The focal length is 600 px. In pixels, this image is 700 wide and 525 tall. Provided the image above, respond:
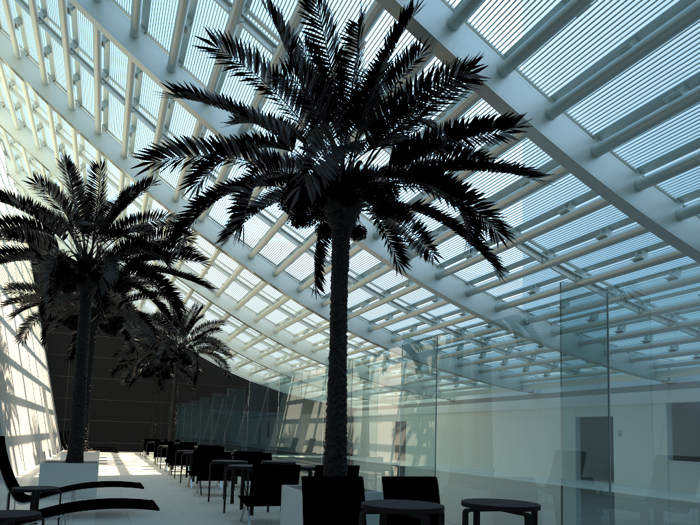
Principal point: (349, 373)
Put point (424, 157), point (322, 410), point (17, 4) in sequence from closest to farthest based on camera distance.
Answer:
1. point (424, 157)
2. point (322, 410)
3. point (17, 4)

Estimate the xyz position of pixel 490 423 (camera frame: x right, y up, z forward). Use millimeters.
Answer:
(1551, -553, 6578)

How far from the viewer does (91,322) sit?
17.3m

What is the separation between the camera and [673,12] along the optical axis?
710 centimetres

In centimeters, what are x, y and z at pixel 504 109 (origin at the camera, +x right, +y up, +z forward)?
(225, 384, 865)

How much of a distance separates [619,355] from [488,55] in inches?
221

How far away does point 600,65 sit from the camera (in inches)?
320

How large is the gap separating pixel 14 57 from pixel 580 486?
19.7 meters

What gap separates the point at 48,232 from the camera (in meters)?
11.6

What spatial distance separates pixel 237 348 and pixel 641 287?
1094 inches

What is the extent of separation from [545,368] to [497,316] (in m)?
10.1

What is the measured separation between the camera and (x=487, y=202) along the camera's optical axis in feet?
27.6

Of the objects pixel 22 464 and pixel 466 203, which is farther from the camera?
pixel 22 464

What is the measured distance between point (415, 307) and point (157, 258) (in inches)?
333

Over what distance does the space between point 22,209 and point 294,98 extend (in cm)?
609

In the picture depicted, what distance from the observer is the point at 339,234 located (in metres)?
7.93

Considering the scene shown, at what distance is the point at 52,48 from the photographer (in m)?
16.2

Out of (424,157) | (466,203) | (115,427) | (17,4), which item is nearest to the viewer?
(466,203)

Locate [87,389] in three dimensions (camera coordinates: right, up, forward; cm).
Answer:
(-755, -48, 1717)

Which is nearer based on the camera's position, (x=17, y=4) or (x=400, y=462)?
(x=400, y=462)

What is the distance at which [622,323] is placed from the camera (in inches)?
196

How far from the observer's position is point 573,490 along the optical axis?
4.83 metres
